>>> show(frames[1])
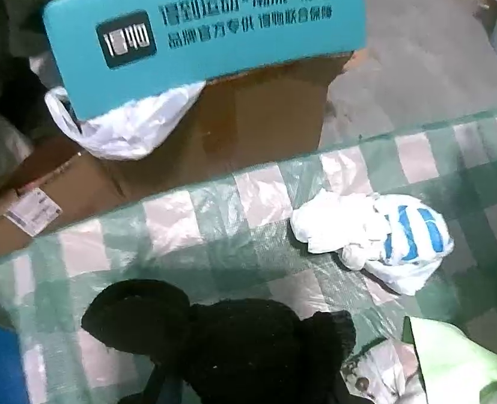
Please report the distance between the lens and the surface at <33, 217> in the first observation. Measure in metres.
0.540 metres
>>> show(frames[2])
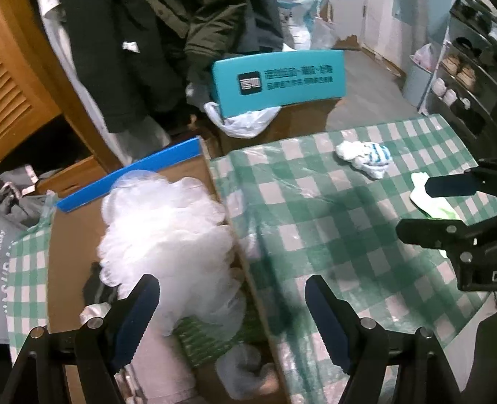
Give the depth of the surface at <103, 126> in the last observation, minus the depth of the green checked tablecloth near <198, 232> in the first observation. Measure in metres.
0.293 metres
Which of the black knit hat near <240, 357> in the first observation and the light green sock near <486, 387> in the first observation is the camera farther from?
The light green sock
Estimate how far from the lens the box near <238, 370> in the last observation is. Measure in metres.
0.165 metres
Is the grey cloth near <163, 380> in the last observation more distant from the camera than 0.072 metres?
Yes
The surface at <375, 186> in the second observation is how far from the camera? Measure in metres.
0.330 metres
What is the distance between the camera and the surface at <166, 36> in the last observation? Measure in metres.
0.407 metres
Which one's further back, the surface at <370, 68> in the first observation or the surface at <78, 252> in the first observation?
The surface at <370, 68> in the first observation
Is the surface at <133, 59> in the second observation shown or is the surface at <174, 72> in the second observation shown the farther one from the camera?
The surface at <174, 72> in the second observation shown
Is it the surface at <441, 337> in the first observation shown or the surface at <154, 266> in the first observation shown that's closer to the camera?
The surface at <441, 337> in the first observation shown
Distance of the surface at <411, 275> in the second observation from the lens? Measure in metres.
0.251 metres
